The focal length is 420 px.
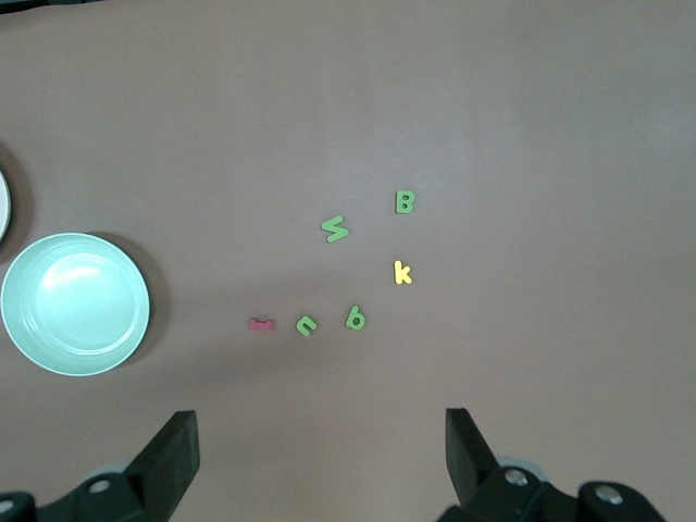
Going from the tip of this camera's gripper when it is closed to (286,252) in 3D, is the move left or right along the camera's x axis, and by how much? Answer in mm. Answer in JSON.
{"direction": "left", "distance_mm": 80}

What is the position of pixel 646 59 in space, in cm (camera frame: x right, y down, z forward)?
(42.1, -28.9, 59.2)

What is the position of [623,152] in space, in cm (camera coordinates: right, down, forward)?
(39.5, -15.9, 60.3)

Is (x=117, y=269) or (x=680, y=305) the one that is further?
(x=680, y=305)

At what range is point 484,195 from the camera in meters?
0.60

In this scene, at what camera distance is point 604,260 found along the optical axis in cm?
61.6

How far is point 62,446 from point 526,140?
31.75 inches

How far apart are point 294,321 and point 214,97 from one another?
0.33 m

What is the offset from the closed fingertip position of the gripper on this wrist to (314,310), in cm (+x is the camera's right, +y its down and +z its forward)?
(-4.0, 0.9, 44.4)

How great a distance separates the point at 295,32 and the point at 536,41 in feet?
1.11

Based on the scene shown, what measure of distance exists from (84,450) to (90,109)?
1.609 feet

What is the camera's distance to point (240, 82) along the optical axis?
576 mm

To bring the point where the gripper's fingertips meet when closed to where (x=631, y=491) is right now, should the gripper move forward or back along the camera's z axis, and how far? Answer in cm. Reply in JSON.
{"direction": "back", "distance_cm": 6.8}

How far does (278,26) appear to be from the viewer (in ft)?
1.88

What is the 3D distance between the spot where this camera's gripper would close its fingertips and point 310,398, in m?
0.48

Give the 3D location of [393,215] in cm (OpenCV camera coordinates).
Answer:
(6.1, -6.7, 60.0)

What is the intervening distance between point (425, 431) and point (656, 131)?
0.55 metres

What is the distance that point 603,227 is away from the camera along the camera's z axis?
611 millimetres

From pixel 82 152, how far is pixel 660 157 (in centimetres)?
82.2

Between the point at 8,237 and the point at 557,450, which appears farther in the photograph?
the point at 557,450

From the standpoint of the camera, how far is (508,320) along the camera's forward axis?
61.9 cm

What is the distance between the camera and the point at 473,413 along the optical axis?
2.065ft

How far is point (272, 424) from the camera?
0.62 metres

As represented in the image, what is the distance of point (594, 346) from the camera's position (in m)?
0.63
